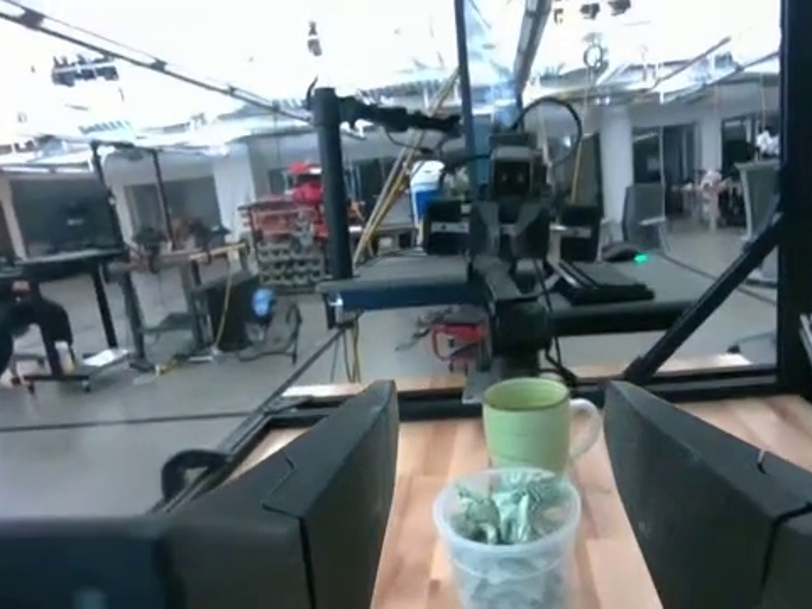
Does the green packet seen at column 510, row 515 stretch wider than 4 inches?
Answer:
nope
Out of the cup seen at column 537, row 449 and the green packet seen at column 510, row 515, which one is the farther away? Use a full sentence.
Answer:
Looking at the cup seen at column 537, row 449 and the green packet seen at column 510, row 515, the one further back is the cup.
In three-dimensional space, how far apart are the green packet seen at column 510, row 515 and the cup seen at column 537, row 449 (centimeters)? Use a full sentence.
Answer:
From the green packet seen at column 510, row 515 to the cup seen at column 537, row 449 it is 9.9 centimeters.
